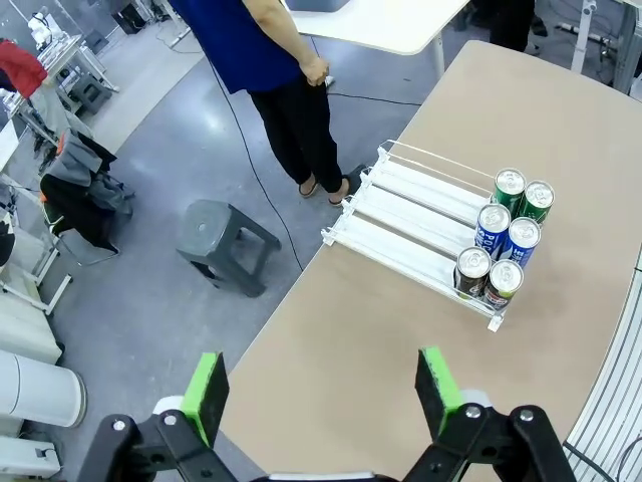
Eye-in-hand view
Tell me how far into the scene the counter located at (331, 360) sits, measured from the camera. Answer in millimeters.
636 mm
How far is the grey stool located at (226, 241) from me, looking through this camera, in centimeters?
147.8 cm
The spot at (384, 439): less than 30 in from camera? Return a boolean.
true
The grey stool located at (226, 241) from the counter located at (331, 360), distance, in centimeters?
96.7 cm
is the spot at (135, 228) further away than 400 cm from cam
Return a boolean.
false
